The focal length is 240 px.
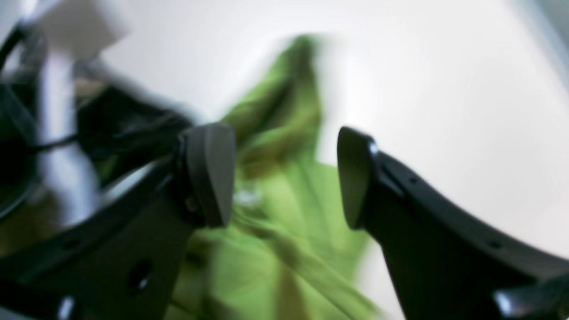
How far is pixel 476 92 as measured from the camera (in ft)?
1.079

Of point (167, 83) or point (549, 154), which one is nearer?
point (167, 83)

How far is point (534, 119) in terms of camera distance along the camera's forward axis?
343mm

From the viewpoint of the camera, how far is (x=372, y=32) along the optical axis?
1.016 feet

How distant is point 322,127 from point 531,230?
29.1cm

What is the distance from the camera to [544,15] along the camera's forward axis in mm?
430

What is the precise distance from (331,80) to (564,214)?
1.170 feet

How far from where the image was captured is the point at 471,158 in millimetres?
298

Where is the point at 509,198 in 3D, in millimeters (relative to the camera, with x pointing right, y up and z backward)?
(277, -46, -297)

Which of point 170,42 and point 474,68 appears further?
point 474,68

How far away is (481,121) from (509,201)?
10.6 cm

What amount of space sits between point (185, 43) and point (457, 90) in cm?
33.7

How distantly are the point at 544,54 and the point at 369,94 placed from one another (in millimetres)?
361

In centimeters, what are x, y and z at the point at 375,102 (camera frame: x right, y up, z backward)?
(10.5, 6.7, -28.2)

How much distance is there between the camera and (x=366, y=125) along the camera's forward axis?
271 mm

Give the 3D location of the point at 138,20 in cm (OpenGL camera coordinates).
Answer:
(-14.5, 13.8, -23.8)

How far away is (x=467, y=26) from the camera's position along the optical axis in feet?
1.188

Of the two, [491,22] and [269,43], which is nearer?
[269,43]

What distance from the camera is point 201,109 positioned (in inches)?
9.08

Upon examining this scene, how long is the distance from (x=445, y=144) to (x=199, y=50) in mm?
299

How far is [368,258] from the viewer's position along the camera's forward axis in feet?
0.729
